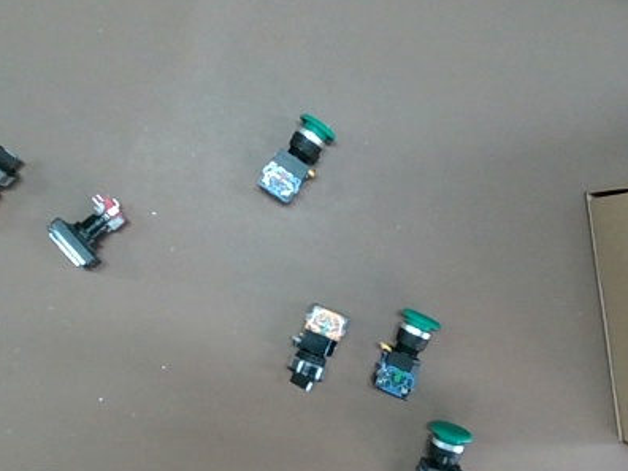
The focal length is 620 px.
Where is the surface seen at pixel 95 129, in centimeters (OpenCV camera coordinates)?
(-20.6, -10.0, 57.3)

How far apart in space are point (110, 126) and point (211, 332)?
0.710ft

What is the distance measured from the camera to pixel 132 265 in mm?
570

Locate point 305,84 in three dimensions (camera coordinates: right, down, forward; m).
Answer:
(-0.009, -0.141, 0.588)

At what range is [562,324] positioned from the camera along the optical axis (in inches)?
23.46

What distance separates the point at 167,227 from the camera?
57.4 cm

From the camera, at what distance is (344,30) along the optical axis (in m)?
0.592

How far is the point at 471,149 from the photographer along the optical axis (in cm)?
59.6

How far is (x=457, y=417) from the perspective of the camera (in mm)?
586

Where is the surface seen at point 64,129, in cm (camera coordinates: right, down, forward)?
(-23.6, -10.0, 57.1)

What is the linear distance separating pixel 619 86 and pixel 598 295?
200 millimetres

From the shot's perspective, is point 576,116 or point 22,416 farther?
point 576,116

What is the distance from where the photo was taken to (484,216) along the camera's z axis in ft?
1.950

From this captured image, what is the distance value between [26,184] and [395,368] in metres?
0.386

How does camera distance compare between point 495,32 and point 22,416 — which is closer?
point 22,416

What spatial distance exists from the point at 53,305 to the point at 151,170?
158 mm

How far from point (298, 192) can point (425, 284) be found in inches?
5.85

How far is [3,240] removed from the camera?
1.846ft

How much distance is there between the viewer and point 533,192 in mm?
599

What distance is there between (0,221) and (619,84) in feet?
1.972
